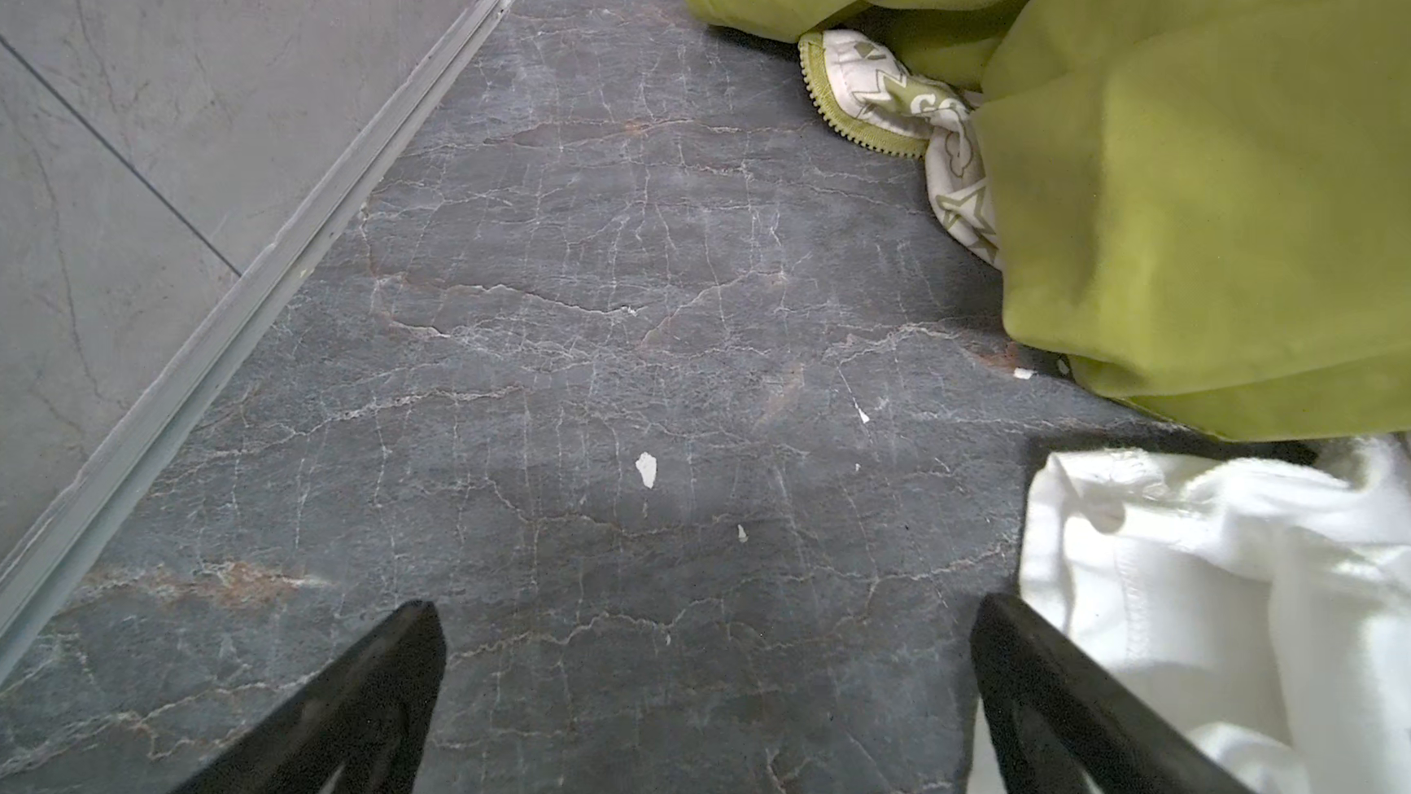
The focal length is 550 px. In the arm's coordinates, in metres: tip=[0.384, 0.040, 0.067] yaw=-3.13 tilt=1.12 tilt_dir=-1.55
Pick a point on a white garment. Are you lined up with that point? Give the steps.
White garment: pixel (1248, 608)
Where the gripper would land if it went straight down: (710, 691)
Offset right in the picture ~ 0.123 m
Offset up in the picture ~ 0.011 m
Picture right, in the arm's axes = (cos(yaw), sin(yaw)) = (cos(-3.13), sin(-3.13)) = (-1.000, -0.012)
Picture up, in the arm's axes = (-sin(yaw), cos(yaw)) = (0.012, -1.000)
Move = offset right * picture right + offset up * picture up = 0.123 * (-1.000, -0.012) + 0.011 * (0.012, -1.000) = (-0.123, -0.012) m
Goal = tip + move = (0.384, 0.040) + (-0.123, -0.012) = (0.261, 0.028) m
Distance to move = sqrt((-0.123)**2 + (-0.012)**2) = 0.124 m
Lined up (within 0.02 m)? 0.124 >= 0.02, so no
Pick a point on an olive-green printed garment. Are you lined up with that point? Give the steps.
Olive-green printed garment: pixel (1248, 187)
Where the gripper would land if it went straight down: (710, 691)
Offset right in the picture ~ 0.110 m
Offset up in the picture ~ 0.070 m
Picture right, in the arm's axes = (cos(yaw), sin(yaw)) = (cos(-3.13), sin(-3.13)) = (-1.000, -0.012)
Picture up, in the arm's axes = (-sin(yaw), cos(yaw)) = (0.012, -1.000)
Move = offset right * picture right + offset up * picture up = 0.110 * (-1.000, -0.012) + 0.070 * (0.012, -1.000) = (-0.109, -0.071) m
Goal = tip + move = (0.384, 0.040) + (-0.109, -0.071) = (0.275, -0.031) m
Distance to move = sqrt((-0.109)**2 + (-0.071)**2) = 0.130 m
Lined up (within 0.02 m)? 0.130 >= 0.02, so no
